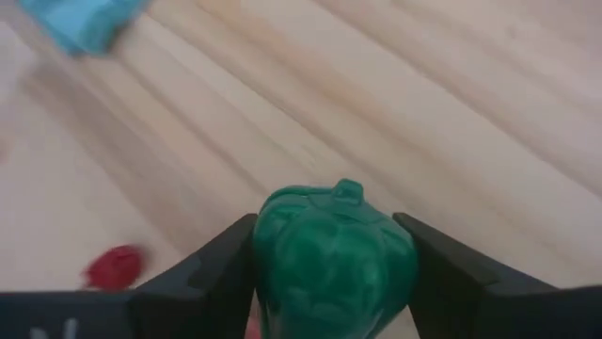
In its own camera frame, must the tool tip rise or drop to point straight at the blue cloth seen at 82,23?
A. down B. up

B.

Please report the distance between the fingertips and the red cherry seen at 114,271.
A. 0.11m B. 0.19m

A.

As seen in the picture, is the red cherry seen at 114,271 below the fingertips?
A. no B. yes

B.

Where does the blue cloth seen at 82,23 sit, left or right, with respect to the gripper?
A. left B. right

A.

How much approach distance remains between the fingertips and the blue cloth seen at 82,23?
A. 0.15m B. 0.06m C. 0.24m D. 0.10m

D.

